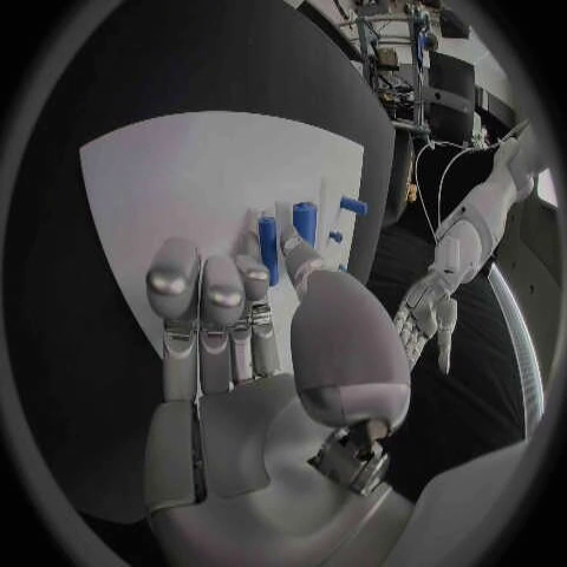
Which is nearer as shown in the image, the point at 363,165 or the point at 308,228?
the point at 308,228

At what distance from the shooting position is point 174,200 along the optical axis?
8.5 cm

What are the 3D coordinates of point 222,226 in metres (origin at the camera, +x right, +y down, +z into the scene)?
(-0.045, -0.036, 0.119)

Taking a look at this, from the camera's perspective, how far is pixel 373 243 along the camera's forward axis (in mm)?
590

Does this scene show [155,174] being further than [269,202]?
No

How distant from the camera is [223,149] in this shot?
96 millimetres

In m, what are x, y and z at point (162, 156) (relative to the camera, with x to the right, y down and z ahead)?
(-0.071, -0.062, 0.070)

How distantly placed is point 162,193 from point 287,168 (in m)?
0.11

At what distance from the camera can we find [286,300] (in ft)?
0.71

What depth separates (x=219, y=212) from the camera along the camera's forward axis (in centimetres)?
11.2

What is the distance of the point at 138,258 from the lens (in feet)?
0.26

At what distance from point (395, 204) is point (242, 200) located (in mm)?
1470

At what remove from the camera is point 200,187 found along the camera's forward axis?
0.312ft

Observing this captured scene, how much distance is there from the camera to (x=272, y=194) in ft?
0.47

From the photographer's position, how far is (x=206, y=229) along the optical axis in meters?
0.11

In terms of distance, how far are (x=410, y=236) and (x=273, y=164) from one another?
9.329 feet

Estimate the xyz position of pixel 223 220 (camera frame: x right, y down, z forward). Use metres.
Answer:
(-0.044, -0.040, 0.118)

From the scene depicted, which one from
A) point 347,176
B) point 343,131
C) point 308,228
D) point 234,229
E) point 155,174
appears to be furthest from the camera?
point 347,176

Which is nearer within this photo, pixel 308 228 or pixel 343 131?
pixel 308 228

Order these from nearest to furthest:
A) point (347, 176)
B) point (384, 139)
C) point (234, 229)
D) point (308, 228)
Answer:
point (234, 229) < point (308, 228) < point (347, 176) < point (384, 139)

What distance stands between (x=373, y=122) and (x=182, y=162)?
0.41 m

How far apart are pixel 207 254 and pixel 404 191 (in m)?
1.56

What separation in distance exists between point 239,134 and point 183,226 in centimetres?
6.9
